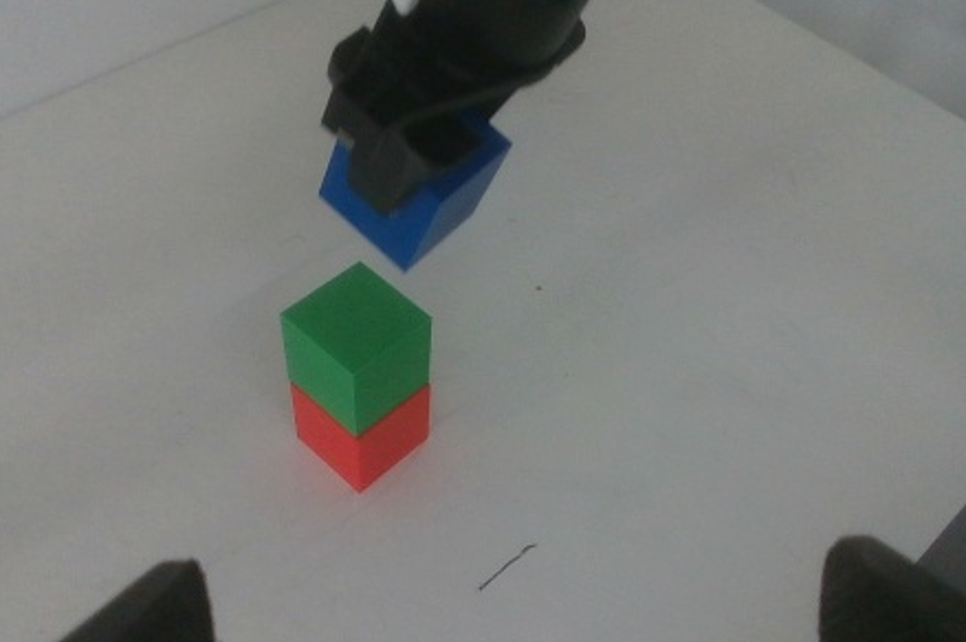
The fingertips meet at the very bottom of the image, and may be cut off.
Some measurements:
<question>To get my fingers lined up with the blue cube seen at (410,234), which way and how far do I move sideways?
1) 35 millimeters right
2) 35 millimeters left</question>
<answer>2</answer>
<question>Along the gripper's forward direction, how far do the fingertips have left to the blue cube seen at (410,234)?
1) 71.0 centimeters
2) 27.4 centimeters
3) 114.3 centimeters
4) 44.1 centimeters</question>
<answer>2</answer>
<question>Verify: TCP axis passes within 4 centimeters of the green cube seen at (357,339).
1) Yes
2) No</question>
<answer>2</answer>
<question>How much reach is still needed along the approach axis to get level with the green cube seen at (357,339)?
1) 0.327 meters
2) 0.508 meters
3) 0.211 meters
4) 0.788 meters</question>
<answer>1</answer>
